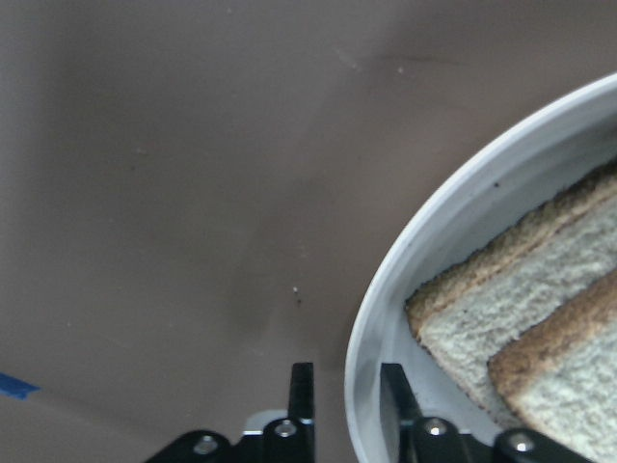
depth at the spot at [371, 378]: 0.19 m.
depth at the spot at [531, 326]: 0.17 m.
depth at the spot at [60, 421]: 0.20 m.
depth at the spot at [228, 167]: 0.18 m.
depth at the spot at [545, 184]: 0.17 m.
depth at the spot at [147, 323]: 0.19 m.
